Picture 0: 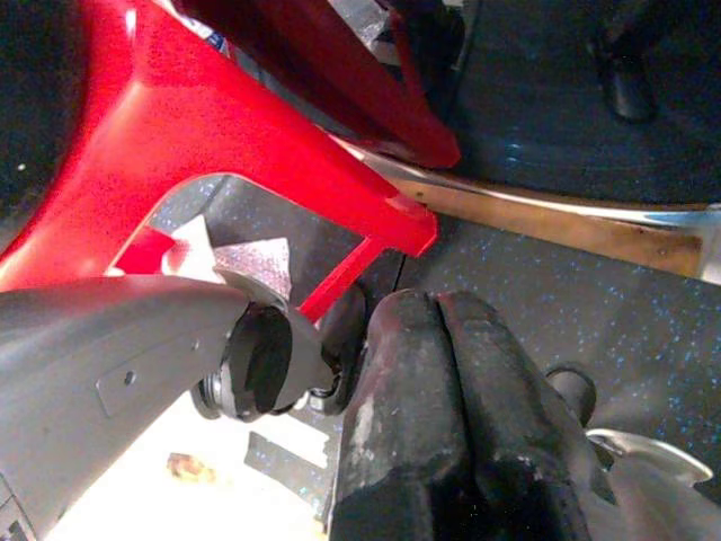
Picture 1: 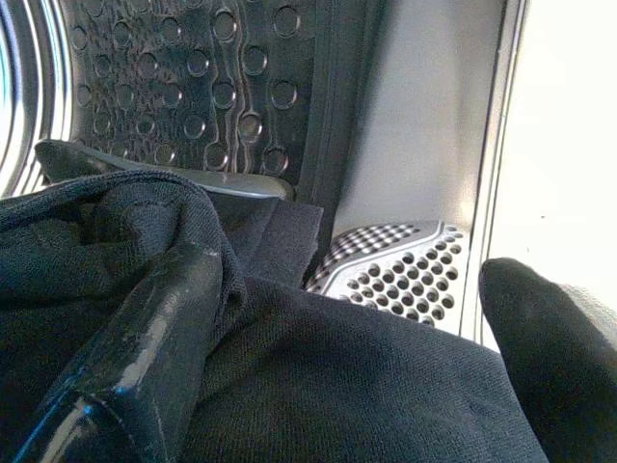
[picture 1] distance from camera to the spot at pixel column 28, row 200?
It's roughly 3.8 in from the lens.

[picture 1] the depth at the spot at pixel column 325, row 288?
6.0 in.

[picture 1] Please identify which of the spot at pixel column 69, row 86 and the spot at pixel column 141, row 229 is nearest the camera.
The spot at pixel column 141, row 229 is nearer.

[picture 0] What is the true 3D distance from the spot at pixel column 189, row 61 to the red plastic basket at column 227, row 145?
Approximately 2.2 in.

